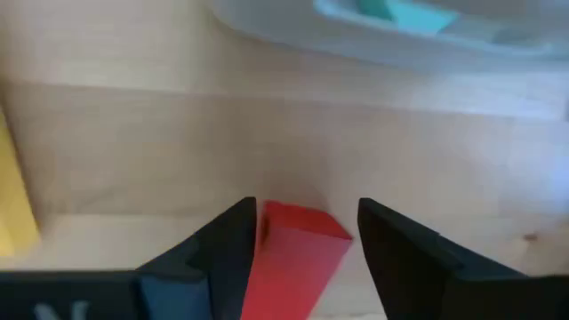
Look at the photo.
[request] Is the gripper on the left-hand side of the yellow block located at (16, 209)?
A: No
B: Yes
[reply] A
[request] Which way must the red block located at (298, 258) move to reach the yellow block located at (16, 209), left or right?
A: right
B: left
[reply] B
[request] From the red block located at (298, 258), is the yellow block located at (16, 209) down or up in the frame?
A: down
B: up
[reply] B
